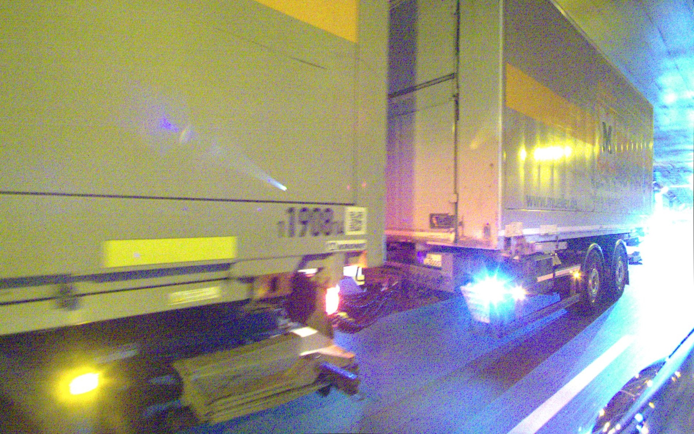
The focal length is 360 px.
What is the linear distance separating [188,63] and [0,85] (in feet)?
1.98

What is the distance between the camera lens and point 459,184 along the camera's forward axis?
3596 mm

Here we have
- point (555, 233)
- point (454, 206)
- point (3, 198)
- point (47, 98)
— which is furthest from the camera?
point (555, 233)

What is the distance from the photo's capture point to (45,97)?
117 cm

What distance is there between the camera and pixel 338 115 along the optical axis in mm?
1807

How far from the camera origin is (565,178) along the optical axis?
4.34 m

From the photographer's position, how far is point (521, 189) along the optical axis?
357 cm

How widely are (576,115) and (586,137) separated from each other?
552mm

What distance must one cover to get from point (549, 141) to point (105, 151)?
4.29 meters

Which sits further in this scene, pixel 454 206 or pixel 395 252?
pixel 395 252

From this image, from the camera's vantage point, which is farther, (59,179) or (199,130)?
(199,130)

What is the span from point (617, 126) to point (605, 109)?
82cm

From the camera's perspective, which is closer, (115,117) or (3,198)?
(3,198)

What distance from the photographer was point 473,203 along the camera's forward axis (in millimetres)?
3480

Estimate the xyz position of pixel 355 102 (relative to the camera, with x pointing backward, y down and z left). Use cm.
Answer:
(-186, -55, -7)

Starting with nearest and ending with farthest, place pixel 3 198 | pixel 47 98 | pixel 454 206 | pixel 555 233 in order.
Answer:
pixel 3 198
pixel 47 98
pixel 454 206
pixel 555 233

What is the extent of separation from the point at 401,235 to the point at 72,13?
3.47m

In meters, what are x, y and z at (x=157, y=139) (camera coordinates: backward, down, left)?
(-1.30, -0.26, 0.67)

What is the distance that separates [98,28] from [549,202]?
4.25 meters

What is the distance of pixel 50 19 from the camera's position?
3.99ft

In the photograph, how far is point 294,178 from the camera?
1.73 meters

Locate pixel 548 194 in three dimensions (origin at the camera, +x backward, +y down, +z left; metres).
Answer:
(-3.99, -0.20, -2.29)

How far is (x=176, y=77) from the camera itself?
1.47m
